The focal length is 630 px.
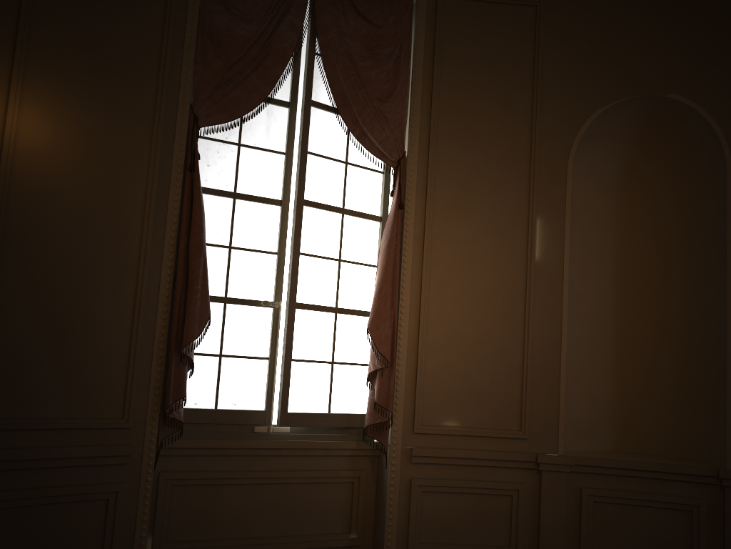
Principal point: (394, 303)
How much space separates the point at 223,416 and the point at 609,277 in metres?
2.66

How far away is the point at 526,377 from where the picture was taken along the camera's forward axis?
12.6ft

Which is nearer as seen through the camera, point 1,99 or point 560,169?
point 1,99

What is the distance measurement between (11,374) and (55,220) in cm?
72

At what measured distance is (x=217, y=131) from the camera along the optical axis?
3494mm

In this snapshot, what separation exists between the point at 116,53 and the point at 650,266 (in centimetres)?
346

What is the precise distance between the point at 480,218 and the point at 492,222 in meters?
0.08

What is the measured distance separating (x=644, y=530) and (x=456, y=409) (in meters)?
1.29

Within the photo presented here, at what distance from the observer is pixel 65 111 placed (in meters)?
3.00

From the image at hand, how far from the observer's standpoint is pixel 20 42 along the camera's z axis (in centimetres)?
285

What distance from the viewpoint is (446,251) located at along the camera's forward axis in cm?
391

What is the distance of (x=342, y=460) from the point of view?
388cm

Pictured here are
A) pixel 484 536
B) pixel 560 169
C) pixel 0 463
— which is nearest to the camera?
pixel 0 463

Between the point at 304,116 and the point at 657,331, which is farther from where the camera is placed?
the point at 657,331

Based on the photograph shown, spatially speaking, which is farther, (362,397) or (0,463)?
(362,397)

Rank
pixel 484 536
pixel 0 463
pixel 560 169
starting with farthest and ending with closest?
pixel 560 169 → pixel 484 536 → pixel 0 463

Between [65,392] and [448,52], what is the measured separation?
2969 millimetres

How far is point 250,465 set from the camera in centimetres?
365

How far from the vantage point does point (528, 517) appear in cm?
377

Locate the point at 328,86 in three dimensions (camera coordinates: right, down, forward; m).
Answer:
(-0.41, -1.35, 3.94)

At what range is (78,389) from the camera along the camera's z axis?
299cm

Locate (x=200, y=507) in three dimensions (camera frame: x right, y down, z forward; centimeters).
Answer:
(-108, 113, 352)

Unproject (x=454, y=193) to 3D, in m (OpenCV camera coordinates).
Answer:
(0.37, -0.69, 3.96)
